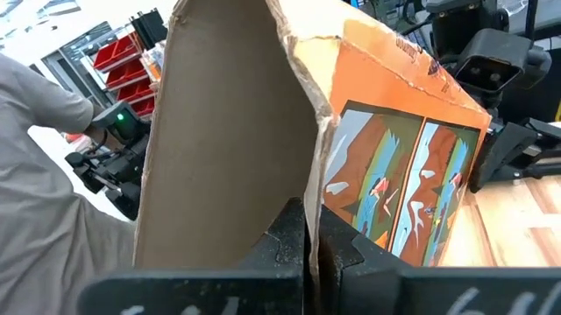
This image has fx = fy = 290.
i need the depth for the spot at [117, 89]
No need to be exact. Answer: approx. 4810 mm
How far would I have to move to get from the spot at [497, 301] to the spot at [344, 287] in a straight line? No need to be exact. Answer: approx. 30 mm
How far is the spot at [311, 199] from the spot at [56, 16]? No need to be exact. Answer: approx. 5811 mm
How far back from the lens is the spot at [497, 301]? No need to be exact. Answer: approx. 36 mm
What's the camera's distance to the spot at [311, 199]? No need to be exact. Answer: approx. 84 mm
